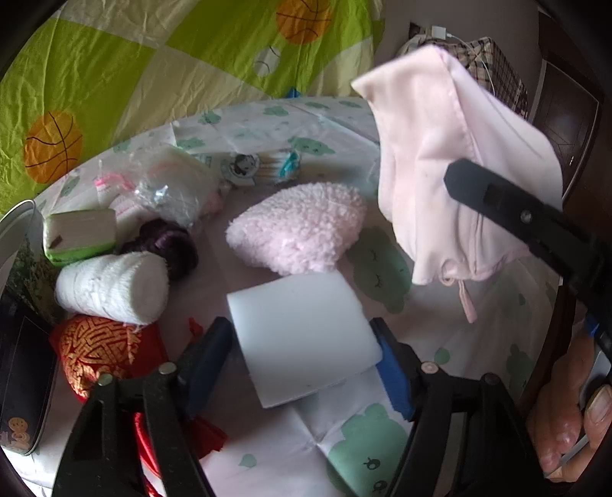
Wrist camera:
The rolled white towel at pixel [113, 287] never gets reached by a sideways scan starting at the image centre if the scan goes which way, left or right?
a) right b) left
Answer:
a
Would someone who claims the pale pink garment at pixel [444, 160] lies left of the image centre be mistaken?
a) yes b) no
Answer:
a
